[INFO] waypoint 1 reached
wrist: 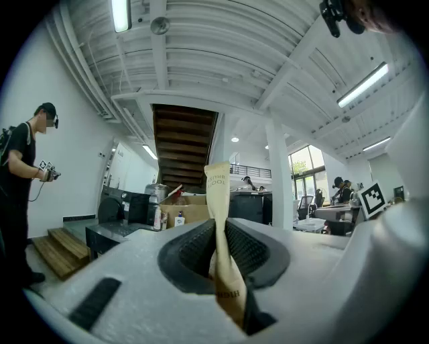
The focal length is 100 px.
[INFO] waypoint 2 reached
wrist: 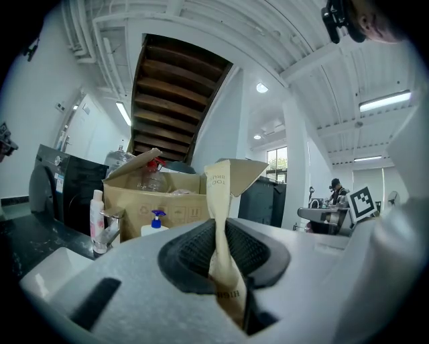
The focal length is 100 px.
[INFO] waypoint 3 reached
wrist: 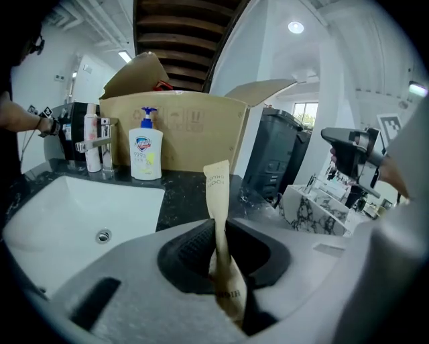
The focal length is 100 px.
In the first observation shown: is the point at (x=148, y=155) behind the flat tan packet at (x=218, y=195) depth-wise Yes.
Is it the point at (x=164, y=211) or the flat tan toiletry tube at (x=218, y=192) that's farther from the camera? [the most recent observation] The point at (x=164, y=211).
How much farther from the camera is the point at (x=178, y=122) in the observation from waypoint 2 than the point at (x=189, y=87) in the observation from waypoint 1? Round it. 0.3 metres.
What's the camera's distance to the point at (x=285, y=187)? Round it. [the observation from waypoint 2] About 1.3 metres.
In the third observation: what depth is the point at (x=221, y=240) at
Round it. About 0.1 metres.
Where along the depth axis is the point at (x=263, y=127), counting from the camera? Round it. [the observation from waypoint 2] About 5.2 metres.
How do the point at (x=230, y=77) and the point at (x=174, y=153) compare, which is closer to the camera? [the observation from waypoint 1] The point at (x=230, y=77).
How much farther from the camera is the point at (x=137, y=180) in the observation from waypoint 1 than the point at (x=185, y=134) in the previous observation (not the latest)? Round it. 1.2 metres.
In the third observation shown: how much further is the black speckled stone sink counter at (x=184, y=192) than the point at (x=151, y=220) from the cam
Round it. About 0.1 metres.
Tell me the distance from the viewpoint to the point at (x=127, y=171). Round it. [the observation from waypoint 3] About 0.3 metres.
